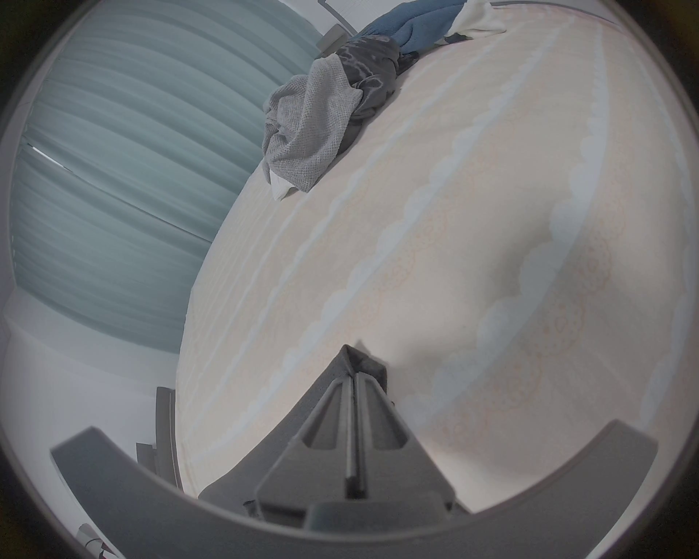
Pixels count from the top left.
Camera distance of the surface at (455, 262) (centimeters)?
8.4 cm

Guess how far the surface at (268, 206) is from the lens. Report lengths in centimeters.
32.9 cm

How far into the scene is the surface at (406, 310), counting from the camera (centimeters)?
9.3 cm

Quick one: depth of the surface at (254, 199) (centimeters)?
48.4 cm

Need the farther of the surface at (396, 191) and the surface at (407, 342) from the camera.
The surface at (396, 191)

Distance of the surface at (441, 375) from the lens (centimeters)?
7.2 cm

